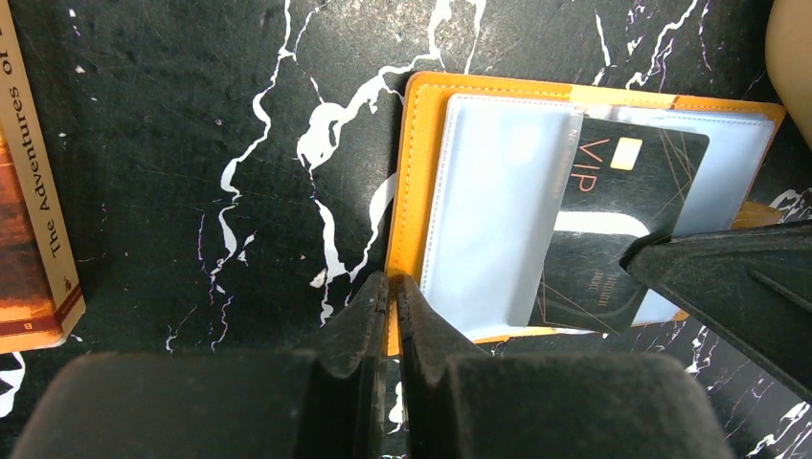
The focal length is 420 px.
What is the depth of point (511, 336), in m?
0.172
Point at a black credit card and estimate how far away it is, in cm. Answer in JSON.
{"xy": [635, 164], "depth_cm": 14.6}
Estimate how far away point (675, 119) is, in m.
0.145
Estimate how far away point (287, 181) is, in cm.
12.6
